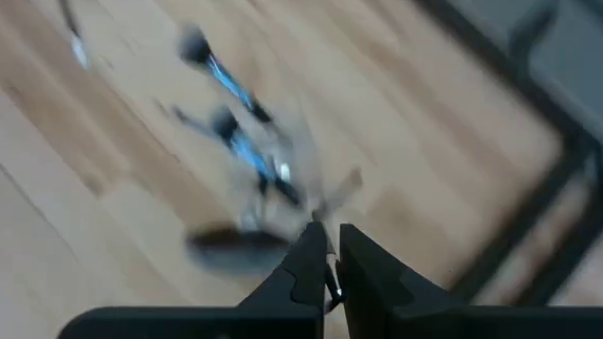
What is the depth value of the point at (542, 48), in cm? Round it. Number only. 38
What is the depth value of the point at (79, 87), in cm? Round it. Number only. 34
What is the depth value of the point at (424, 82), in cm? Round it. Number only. 37
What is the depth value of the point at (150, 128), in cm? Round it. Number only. 33
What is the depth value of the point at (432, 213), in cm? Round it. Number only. 34
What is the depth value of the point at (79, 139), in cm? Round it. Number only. 32
